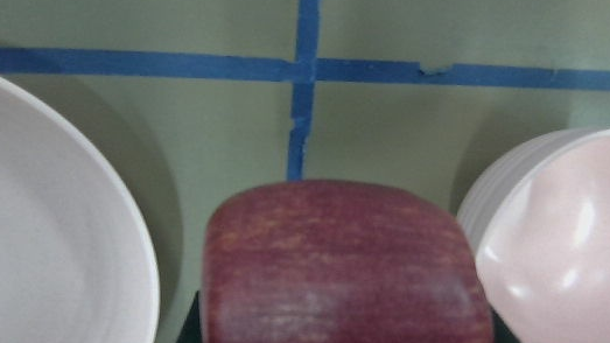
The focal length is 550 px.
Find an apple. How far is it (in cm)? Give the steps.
Location: (348, 315)
Endpoints: (202, 323), (490, 323)
Size in the image = 490 - 202 = 288 px
True size ≈ 6.5 cm
Depth = focal length · true size / size in the image = 550 · 6.5 / 288 = 12.4 cm
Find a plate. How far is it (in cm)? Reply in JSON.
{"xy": [39, 284], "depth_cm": 23.5}
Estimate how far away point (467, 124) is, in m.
0.264
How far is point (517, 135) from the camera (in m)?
0.273
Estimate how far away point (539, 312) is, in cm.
28.4
